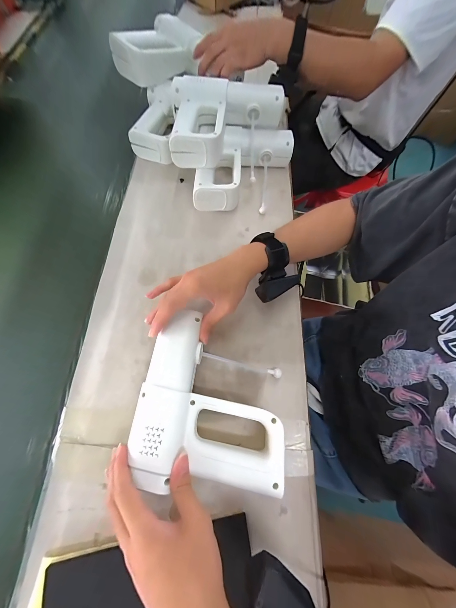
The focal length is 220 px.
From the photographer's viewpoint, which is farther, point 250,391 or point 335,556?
point 335,556

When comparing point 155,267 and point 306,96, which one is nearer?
point 155,267

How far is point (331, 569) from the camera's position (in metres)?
0.586

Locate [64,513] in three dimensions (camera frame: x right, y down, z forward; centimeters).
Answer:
(-19.6, 25.1, 26.3)

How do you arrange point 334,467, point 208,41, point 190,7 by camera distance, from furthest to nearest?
1. point 190,7
2. point 208,41
3. point 334,467

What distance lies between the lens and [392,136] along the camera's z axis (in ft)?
2.241

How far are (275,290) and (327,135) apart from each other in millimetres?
748

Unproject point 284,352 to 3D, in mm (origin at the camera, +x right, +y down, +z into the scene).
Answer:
(91, 77, 350)

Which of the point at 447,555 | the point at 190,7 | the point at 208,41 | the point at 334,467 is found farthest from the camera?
the point at 190,7

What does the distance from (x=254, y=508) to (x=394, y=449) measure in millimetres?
234

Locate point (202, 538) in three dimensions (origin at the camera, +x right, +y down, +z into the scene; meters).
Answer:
(-0.023, 0.217, 0.203)

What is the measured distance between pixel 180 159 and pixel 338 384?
0.488 m

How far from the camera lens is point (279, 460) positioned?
0.243 m

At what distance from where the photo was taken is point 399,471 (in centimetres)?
33.2

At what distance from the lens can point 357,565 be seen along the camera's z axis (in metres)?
0.592

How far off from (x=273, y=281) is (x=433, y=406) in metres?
0.255

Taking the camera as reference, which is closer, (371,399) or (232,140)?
(371,399)

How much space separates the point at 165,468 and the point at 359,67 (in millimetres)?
719

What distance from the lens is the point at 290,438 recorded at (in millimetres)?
302

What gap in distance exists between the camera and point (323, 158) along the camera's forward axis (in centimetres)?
75.3

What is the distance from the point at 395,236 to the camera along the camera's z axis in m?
0.288

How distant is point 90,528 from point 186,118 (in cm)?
64.5

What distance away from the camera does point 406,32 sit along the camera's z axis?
39.4 cm
